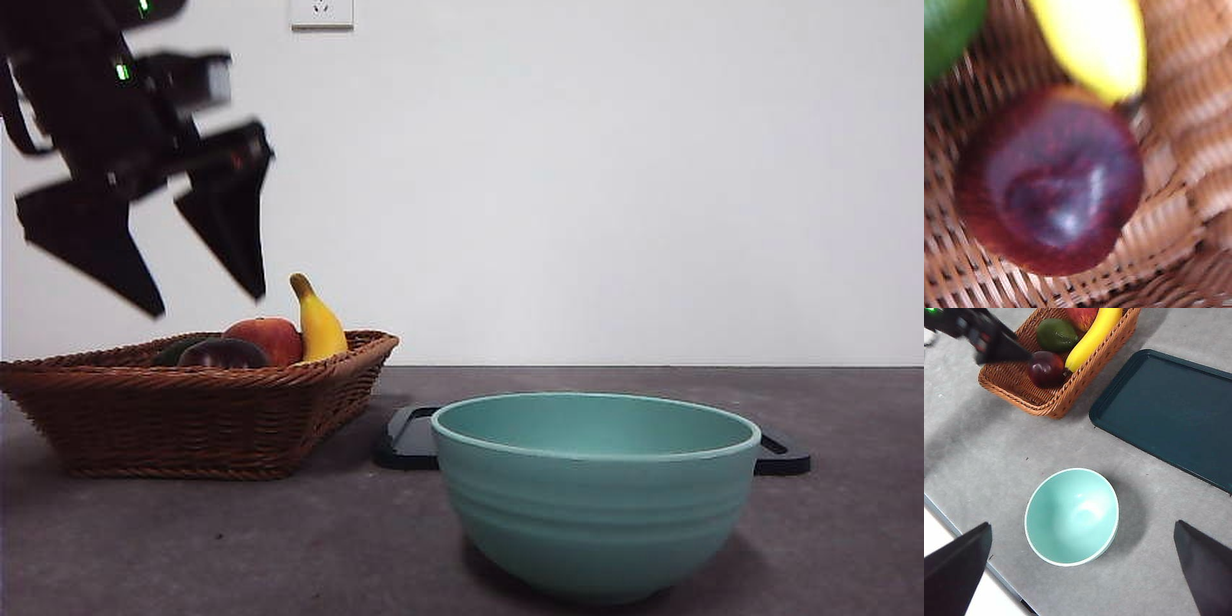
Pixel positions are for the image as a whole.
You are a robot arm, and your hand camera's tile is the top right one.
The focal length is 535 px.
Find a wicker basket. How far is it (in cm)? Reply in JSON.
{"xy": [1213, 107], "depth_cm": 20.1}
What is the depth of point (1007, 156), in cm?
16.5
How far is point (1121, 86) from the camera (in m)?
0.191
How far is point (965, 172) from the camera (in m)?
0.174
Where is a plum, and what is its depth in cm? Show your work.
Pixel: (1050, 181)
Edge pixels: (1004, 257), (1096, 99)
Span in the image = sqrt((1096 - 1004)^2 + (257 - 99)^2) = 183 px
Real span ≈ 5.9 cm
Depth = focal length * real span / span in the image = 535 * 5.9 / 183 = 17.2 cm
